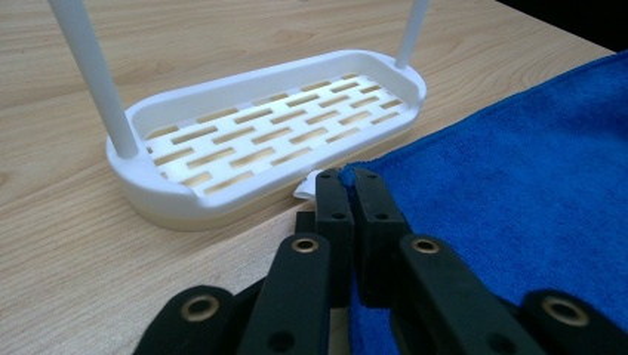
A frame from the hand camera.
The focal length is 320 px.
Estimate the camera's range to point (208, 274). Use centimeters. Answer in JSON. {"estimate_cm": 12.1}
What distance separates point (163, 132) from the camera? Use centimeters. Answer in JSON. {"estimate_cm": 15.2}
How much distance separates the camera from point (384, 333)? Use centimeters. Answer in JSON. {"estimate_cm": 9.4}
I want to know how far point (525, 261) is from point (442, 188). Use centimeters. Answer in JSON. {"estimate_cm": 4.9}
Tell me the distance from the camera to point (442, 188). Use centimeters. Answer in JSON. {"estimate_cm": 16.6}
What depth does the camera see point (252, 261) at? Use centimeters. Answer in JSON. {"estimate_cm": 12.8}
